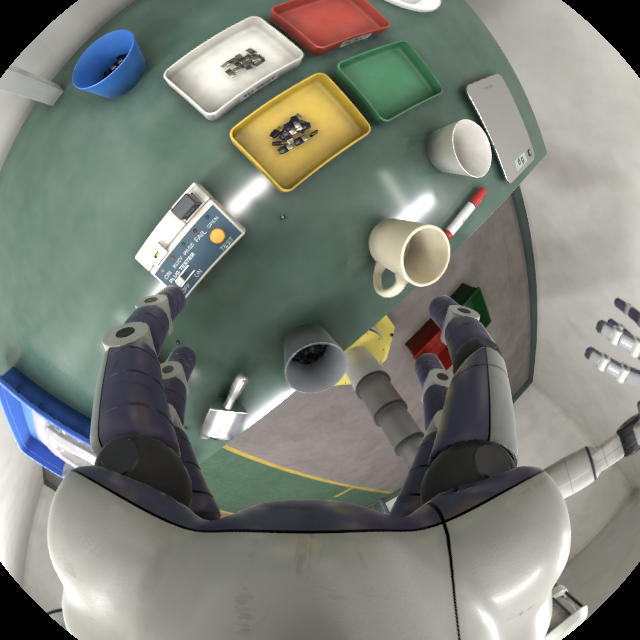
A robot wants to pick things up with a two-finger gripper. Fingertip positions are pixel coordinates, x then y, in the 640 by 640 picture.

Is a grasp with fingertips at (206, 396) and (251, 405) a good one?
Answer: Yes

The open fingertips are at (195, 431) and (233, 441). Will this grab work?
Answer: No

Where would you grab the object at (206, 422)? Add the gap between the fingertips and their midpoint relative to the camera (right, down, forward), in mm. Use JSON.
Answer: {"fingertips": [[204, 404], [248, 415]], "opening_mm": 89, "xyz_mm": [-174, 169, 409]}

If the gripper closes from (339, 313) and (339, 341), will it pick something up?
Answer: No

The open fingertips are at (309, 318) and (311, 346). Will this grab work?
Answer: Yes

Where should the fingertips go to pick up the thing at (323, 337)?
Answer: [[276, 348], [333, 327]]

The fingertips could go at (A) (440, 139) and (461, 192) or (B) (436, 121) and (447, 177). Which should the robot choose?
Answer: B

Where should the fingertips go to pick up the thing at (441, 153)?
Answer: [[436, 123], [451, 179]]

